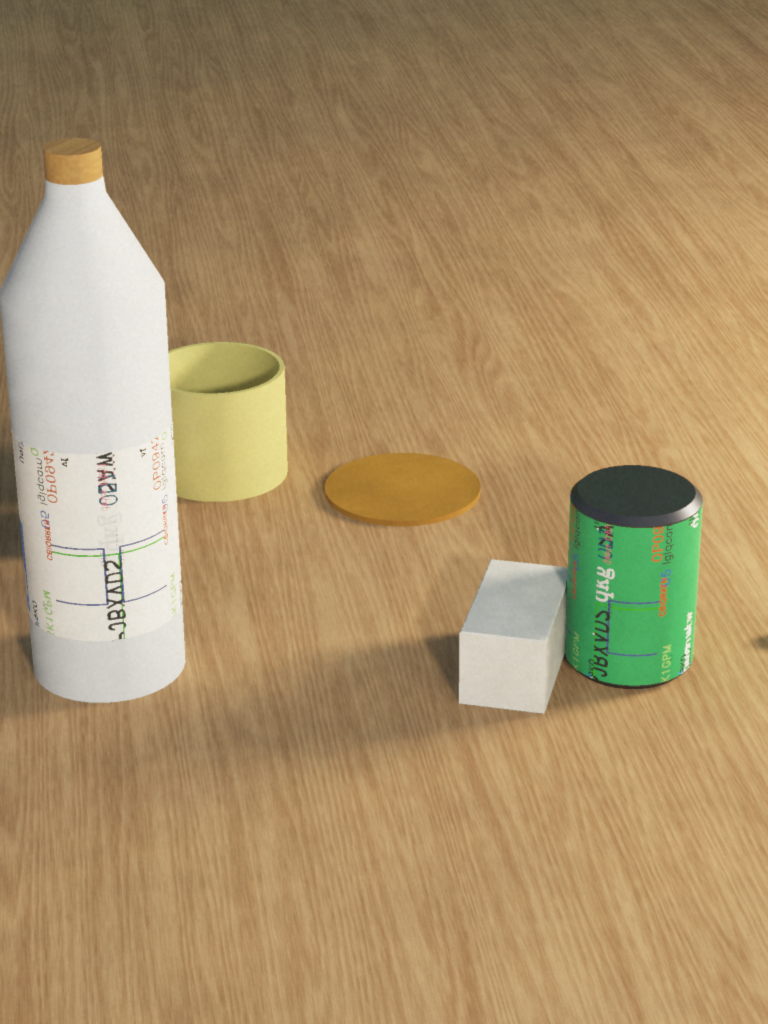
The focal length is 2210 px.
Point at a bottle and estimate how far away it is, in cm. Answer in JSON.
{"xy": [93, 442], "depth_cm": 117.6}
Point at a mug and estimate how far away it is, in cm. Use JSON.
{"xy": [229, 425], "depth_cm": 145.2}
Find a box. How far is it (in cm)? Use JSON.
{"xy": [514, 637], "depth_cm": 121.6}
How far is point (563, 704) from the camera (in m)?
1.242
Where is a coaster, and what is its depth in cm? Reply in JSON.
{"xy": [402, 489], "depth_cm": 148.1}
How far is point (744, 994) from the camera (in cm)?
101.5
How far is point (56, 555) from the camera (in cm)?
121.1
